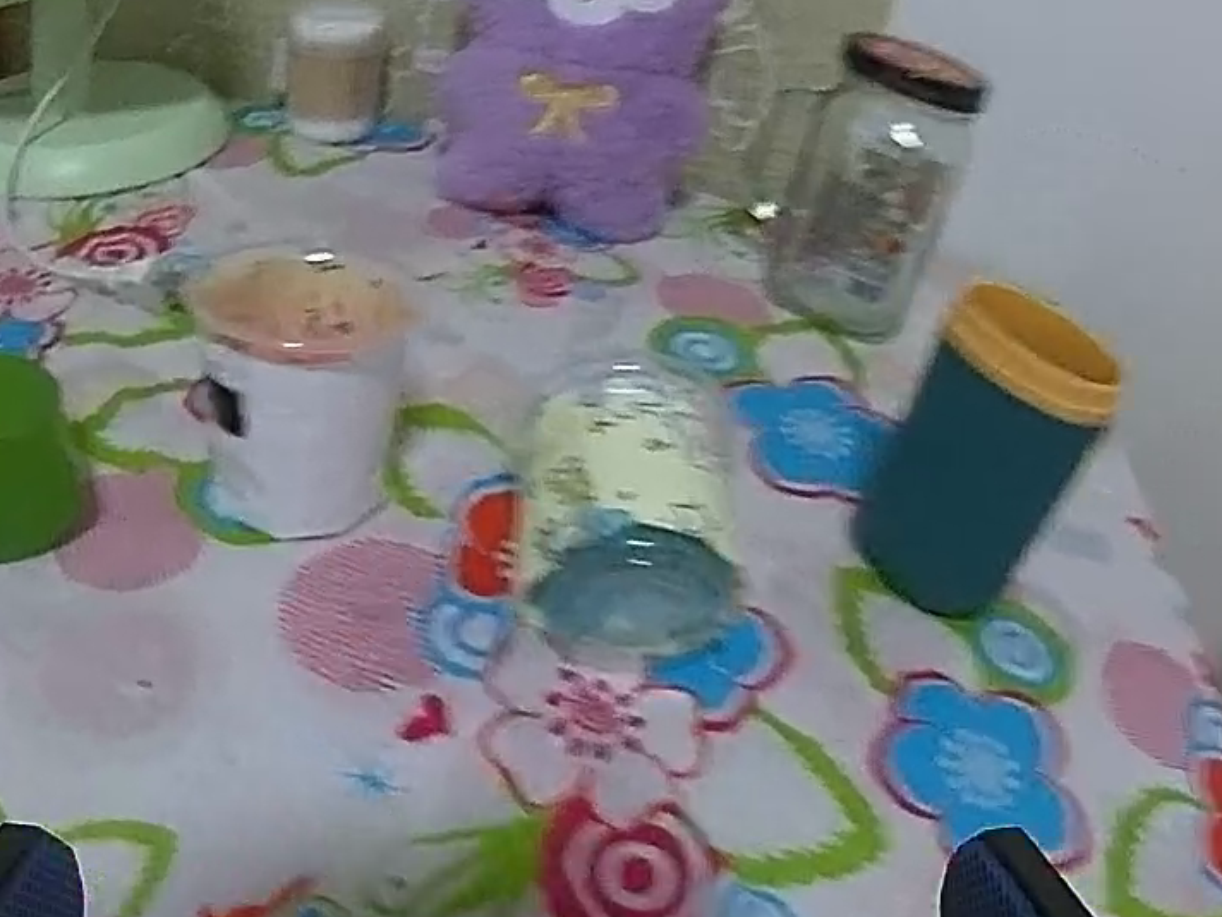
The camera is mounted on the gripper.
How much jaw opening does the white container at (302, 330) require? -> My estimate is 6.3 centimetres.
